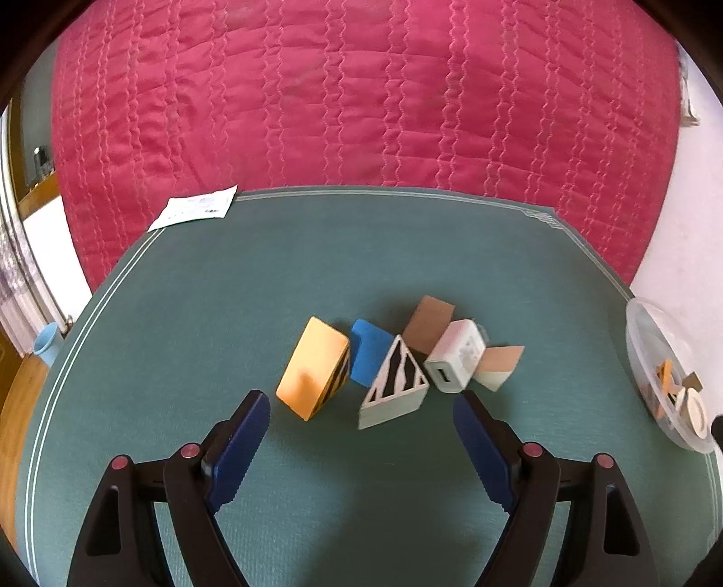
Would a gripper entering from the left border of the photo reach the paper slip sooner than one entering from the right border?
=> Yes.
Mirror the photo across its vertical centre line. From the paper slip, which way is the white charger cube located at (457,357) now, right or left?
=> Left.
If a zoomed-in crop is centered on the white charger cube located at (457,357) and I want it on the orange block located at (312,366) instead, which way do I slide the crop, right or left?
=> Left.
If someone viewed this photo upside down, would the paper slip look lower than the white charger cube located at (457,357) to them?
=> Yes.
In a depth map coloured red for near and blue for far, would the paper slip be bluer than the white charger cube located at (457,357)?
=> Yes.
